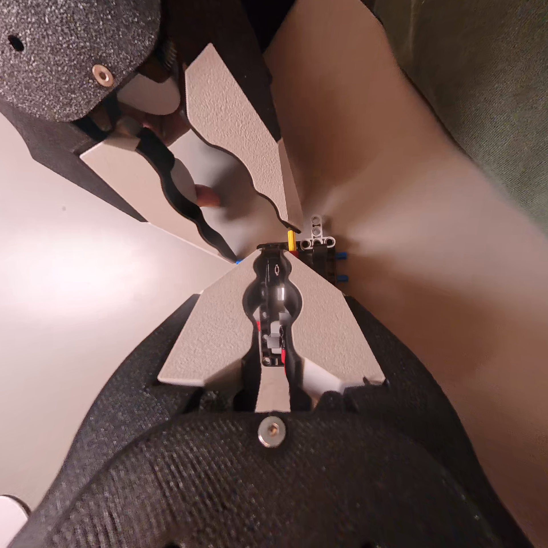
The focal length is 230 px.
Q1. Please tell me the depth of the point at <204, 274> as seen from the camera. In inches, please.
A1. 7.2 in.

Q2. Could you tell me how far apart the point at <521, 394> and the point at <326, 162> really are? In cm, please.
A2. 20.3 cm.

